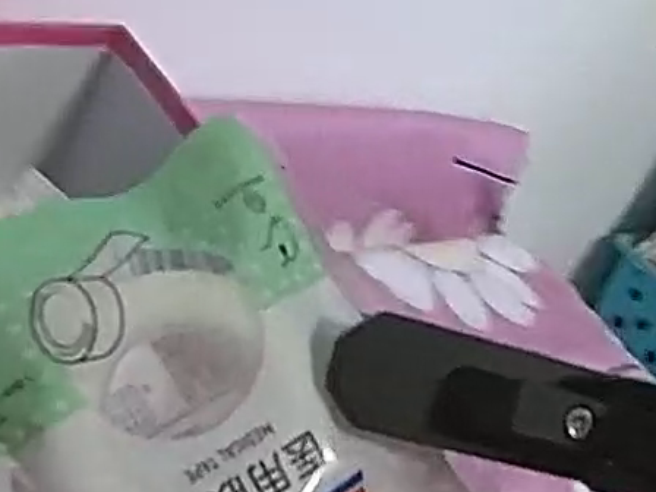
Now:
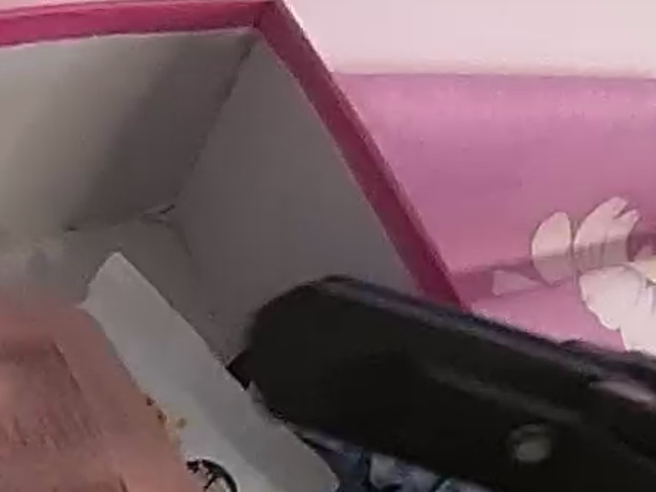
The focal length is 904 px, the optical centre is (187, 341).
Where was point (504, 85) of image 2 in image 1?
[283, 109]
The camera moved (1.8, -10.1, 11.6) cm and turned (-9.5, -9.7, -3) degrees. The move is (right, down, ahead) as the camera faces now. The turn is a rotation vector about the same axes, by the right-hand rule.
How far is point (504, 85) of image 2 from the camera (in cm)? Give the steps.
Match in image 1: (283, 109)
Lens distortion: too large to triangulate
Estimated depth: about 32.4 cm
